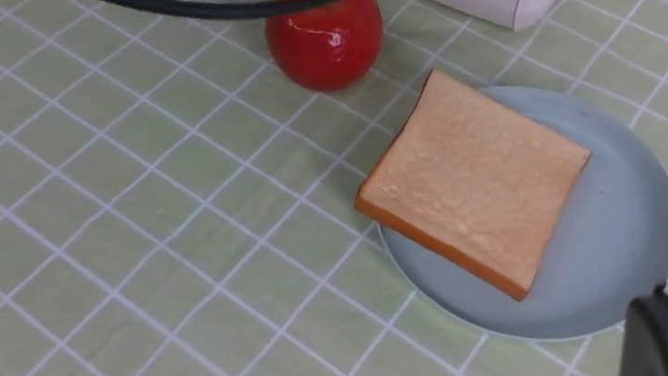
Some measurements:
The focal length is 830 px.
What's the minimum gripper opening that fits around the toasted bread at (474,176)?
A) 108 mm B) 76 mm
A
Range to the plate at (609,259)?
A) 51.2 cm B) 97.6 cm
A
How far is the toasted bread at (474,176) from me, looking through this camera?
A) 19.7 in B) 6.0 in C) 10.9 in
A
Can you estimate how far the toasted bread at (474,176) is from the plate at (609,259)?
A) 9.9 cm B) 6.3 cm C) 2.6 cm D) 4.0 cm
A
